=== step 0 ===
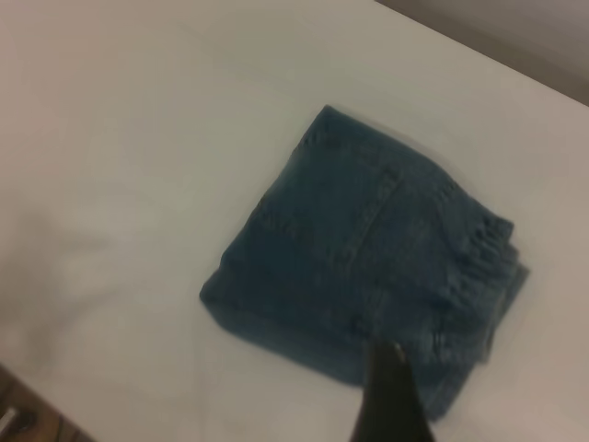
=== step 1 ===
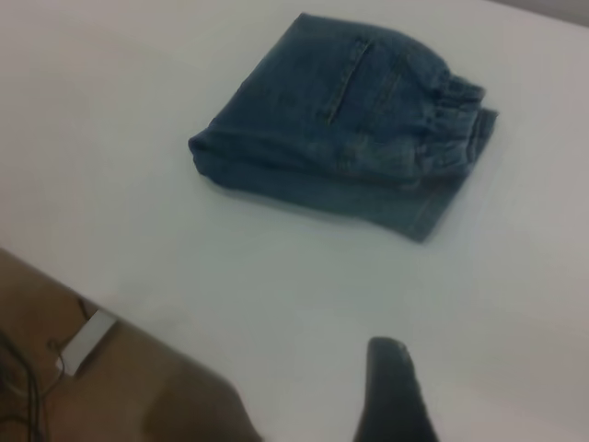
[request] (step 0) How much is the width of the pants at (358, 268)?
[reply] Roughly 26.8 cm.
